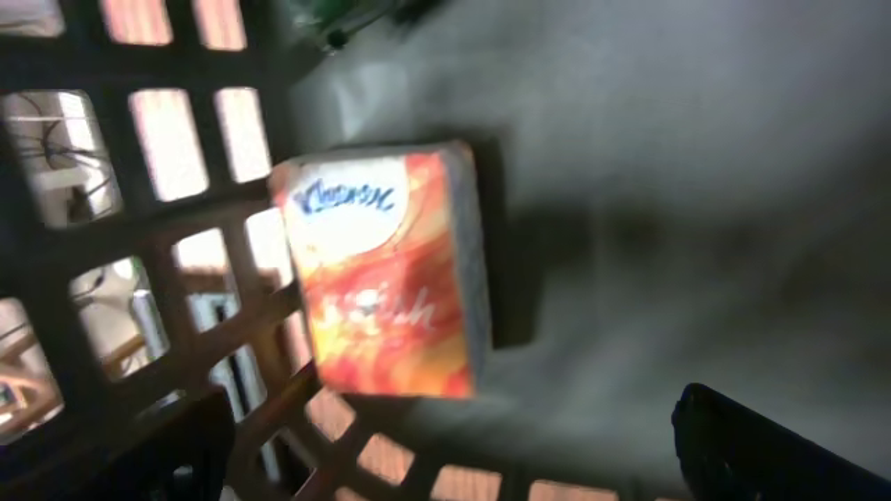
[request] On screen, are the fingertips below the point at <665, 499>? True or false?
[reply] false
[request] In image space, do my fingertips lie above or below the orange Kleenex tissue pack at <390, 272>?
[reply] below
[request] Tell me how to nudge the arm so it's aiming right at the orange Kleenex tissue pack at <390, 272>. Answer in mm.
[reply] left by 15 mm, up by 13 mm
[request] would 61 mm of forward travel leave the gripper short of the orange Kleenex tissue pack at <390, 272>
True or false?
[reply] false
